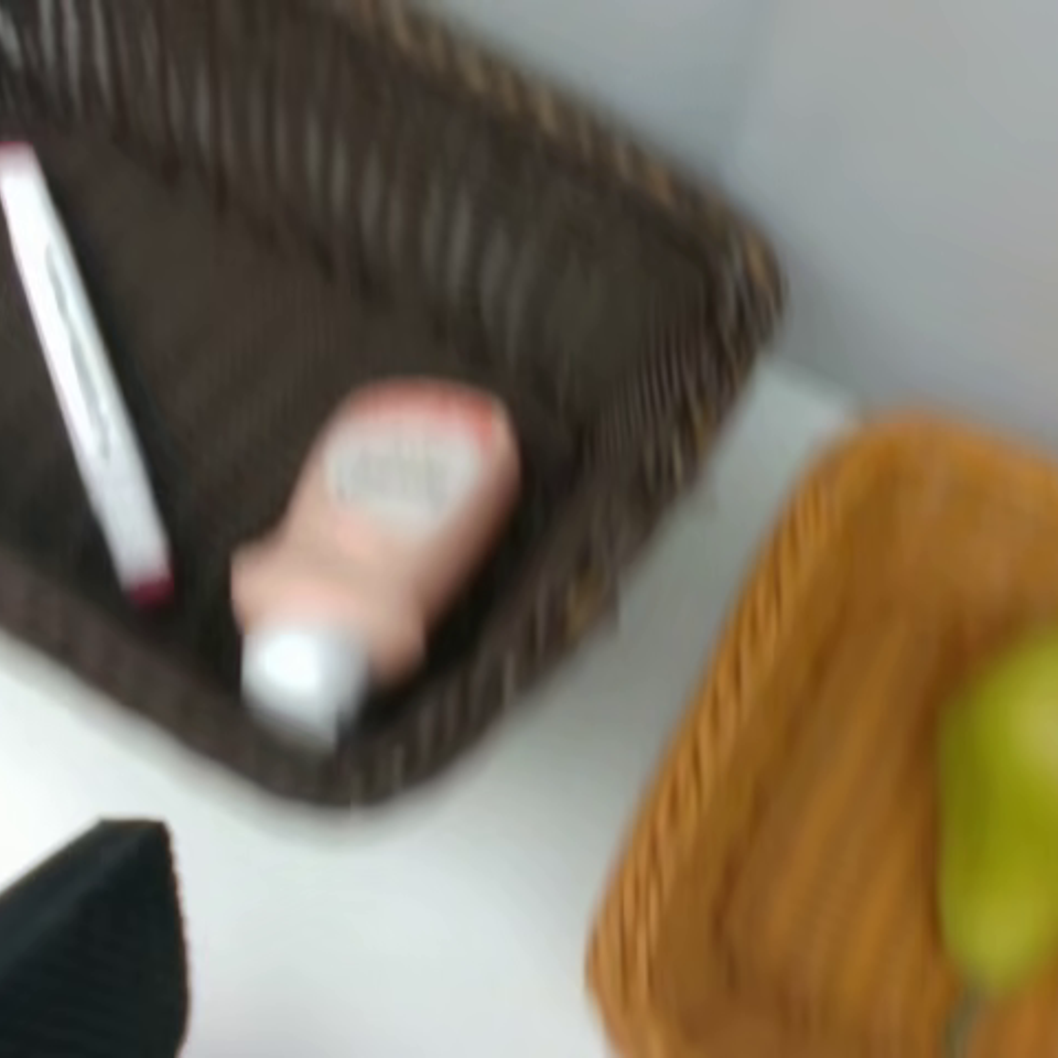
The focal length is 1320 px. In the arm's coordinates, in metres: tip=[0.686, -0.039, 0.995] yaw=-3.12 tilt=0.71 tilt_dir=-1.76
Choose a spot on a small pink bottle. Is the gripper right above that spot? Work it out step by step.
Small pink bottle: at (408, 479)
Spot straight below the gripper: (476, 930)
Offset right in the picture ≈ -0.025 m
Offset up in the picture ≈ 0.114 m
Picture right, in the arm's axes = (cos(yaw), sin(yaw)) = (cos(-3.12), sin(-3.12)) = (-1.000, -0.022)
Picture up, in the arm's axes = (-sin(yaw), cos(yaw)) = (0.022, -1.000)
Move = offset right * picture right + offset up * picture up = -0.025 * (-1.000, -0.022) + 0.114 * (0.022, -1.000) = (0.028, -0.113) m
New position = tip + move = (0.686, -0.039) + (0.028, -0.113) = (0.714, -0.152) m
Distance to move = sqrt(0.028^2 + (-0.113)^2) = 0.116 m
Lined up (within 0.02 m)? 0.116 >= 0.02, so no
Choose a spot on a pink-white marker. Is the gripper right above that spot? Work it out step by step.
Pink-white marker: at (82, 373)
Spot straight below the gripper: (476, 930)
Offset right in the picture ≈ -0.120 m
Offset up in the picture ≈ 0.158 m
Picture right, in the arm's axes = (cos(yaw), sin(yaw)) = (cos(-3.12), sin(-3.12)) = (-1.000, -0.022)
Picture up, in the arm's axes = (-sin(yaw), cos(yaw)) = (0.022, -1.000)
Move = offset right * picture right + offset up * picture up = -0.120 * (-1.000, -0.022) + 0.158 * (0.022, -1.000) = (0.123, -0.155) m
New position = tip + move = (0.686, -0.039) + (0.123, -0.155) = (0.809, -0.194) m
Distance to move = sqrt(0.123^2 + (-0.155)^2) = 0.198 m
Lined up (within 0.02 m)? 0.198 >= 0.02, so no
